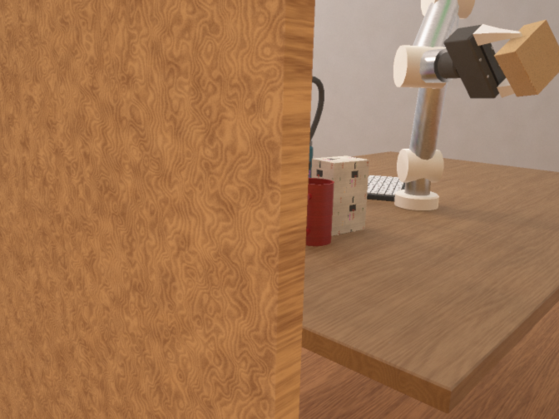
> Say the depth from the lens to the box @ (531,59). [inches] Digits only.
30.0
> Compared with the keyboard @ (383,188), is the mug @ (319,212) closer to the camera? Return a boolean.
true
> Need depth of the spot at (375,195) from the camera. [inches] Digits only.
52.3
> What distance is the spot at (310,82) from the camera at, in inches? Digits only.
9.6
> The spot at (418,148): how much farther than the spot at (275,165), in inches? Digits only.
37.5
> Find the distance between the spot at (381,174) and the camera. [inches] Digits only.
68.7
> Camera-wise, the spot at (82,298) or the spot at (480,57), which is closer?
spot at (82,298)
